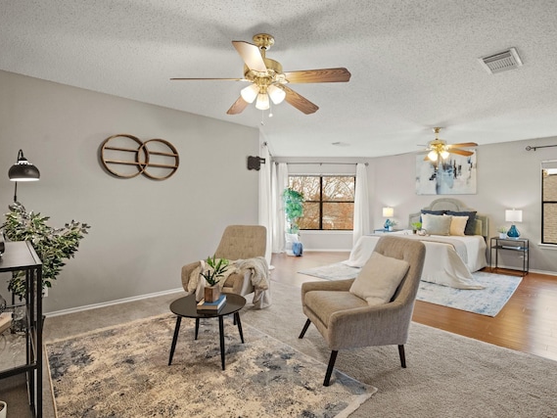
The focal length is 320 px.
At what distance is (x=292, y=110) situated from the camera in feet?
13.9

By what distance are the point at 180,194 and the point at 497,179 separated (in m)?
5.90

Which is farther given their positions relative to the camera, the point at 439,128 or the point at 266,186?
the point at 266,186

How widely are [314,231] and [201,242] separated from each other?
4.25 meters

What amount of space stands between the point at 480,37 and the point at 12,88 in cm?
421

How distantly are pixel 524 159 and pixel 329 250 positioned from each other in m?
4.57

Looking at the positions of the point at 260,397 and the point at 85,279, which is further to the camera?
the point at 85,279

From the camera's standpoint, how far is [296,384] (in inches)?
84.3

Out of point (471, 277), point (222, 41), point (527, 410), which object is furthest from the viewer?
point (471, 277)

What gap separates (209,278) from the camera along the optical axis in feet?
8.27

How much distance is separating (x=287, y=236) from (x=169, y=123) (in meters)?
4.37

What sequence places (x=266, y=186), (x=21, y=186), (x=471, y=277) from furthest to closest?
(x=266, y=186)
(x=471, y=277)
(x=21, y=186)

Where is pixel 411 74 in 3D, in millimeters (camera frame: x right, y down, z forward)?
(1287, -1293, 2994)

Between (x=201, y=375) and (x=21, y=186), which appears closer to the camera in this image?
(x=201, y=375)

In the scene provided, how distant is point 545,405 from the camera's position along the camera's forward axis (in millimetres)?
1871

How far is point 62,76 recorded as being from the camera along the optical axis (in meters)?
3.28

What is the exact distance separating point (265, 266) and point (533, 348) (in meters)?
2.63

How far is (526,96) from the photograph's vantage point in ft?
11.3

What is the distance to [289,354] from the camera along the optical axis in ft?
8.38

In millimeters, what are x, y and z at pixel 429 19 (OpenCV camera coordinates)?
(1025, -1287, 2100)

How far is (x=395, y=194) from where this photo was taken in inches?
303

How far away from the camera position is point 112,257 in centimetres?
383

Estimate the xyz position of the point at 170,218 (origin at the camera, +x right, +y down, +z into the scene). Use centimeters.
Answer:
(-143, 13, 430)
